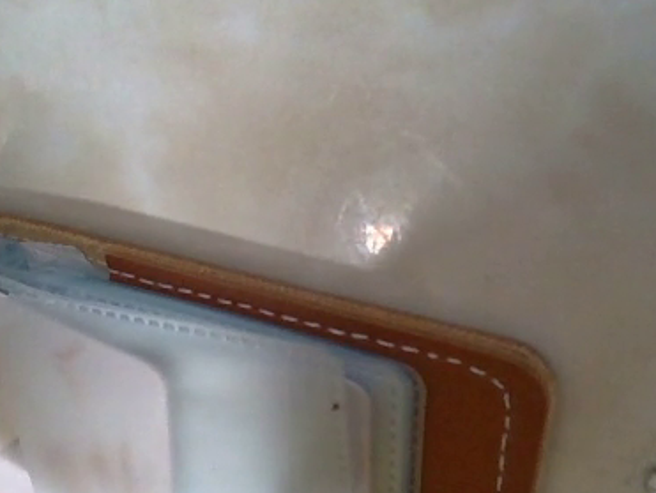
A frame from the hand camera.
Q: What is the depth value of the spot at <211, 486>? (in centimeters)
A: 9.5 cm
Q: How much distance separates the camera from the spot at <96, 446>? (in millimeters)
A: 102 mm
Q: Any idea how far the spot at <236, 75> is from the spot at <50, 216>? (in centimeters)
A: 4.1 cm
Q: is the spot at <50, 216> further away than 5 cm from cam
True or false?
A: True
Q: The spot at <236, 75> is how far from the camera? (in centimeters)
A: 7.4 cm
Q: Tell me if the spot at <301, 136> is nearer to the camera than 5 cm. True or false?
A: False
